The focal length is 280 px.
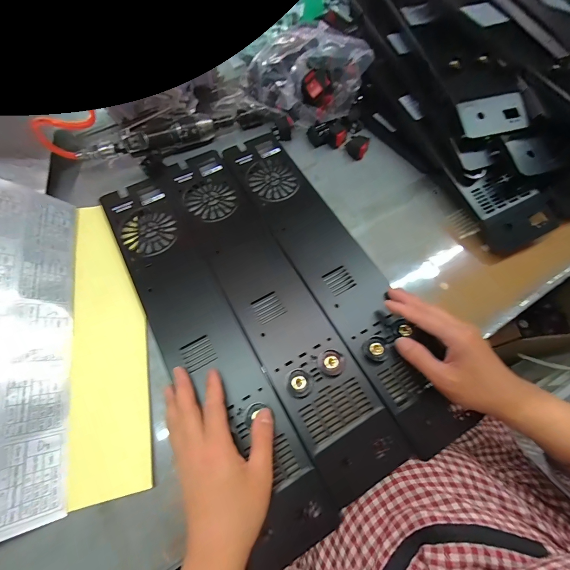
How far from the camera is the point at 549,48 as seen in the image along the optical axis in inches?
15.78

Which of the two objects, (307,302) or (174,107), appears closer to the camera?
(307,302)

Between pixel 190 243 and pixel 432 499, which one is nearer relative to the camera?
pixel 432 499

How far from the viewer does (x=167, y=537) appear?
0.897 feet

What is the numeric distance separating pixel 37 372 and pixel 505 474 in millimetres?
541

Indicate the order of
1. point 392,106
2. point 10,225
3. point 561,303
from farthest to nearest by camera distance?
point 561,303 > point 392,106 > point 10,225

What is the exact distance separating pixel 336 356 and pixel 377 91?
0.450 metres

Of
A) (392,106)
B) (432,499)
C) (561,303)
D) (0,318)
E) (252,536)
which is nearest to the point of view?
(252,536)

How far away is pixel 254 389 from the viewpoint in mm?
317

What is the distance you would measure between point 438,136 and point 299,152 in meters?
0.214

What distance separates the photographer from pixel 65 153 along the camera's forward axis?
1.399ft

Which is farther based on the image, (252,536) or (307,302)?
(307,302)

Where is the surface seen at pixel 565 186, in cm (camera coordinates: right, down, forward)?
(41.7, -14.7, 41.7)

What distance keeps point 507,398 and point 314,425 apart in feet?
0.621

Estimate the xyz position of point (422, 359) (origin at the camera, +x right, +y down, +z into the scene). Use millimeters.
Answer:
(146, 79, 299)

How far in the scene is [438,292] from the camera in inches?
15.10

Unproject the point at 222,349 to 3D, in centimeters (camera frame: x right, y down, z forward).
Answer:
(-7.4, 7.6, 33.3)

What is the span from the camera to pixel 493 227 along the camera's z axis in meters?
0.395

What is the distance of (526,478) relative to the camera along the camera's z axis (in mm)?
319

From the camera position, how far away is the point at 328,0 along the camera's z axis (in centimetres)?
65.5

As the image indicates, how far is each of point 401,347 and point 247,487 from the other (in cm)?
20.9

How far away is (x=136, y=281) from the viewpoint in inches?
14.35

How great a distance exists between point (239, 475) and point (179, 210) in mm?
342
